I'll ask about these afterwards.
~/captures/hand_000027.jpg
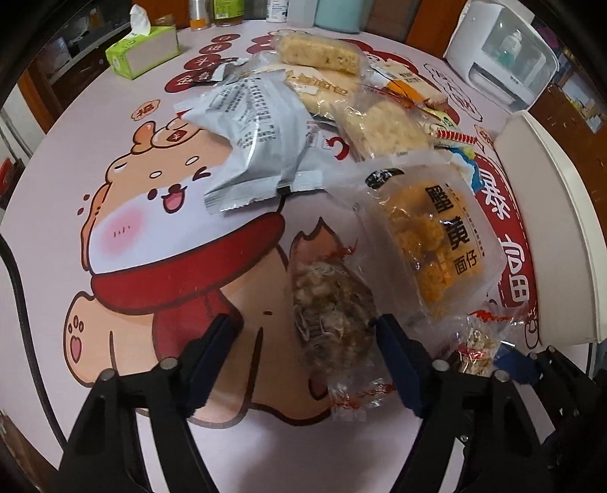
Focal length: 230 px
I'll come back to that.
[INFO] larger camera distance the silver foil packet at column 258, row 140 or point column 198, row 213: point column 198, row 213
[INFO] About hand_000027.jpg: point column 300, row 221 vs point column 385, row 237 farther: point column 300, row 221
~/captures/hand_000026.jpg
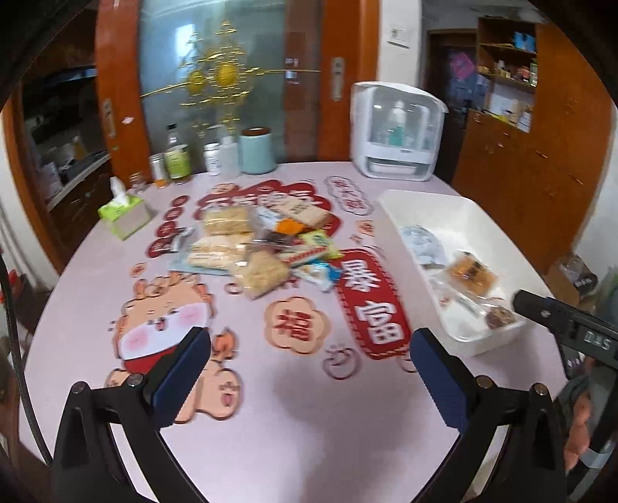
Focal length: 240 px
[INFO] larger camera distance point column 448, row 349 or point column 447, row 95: point column 447, row 95
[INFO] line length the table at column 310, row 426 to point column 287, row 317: 14.7cm
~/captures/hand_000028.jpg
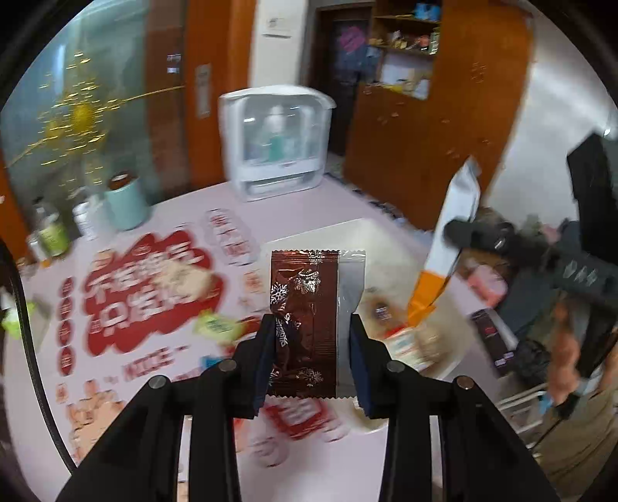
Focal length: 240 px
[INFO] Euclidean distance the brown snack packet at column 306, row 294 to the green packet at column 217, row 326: 27.6cm
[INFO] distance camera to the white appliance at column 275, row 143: 55.7cm
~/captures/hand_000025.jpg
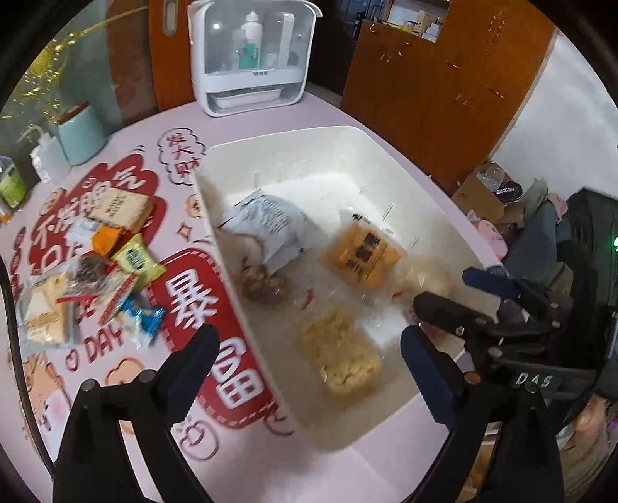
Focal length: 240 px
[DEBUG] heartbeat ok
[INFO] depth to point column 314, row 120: 47.4cm
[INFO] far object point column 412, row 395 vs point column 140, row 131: point column 140, row 131
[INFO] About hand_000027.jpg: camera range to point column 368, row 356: 10.0cm
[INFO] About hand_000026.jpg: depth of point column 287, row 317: 31.5cm
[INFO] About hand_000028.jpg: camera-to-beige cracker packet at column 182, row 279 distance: 40.2cm
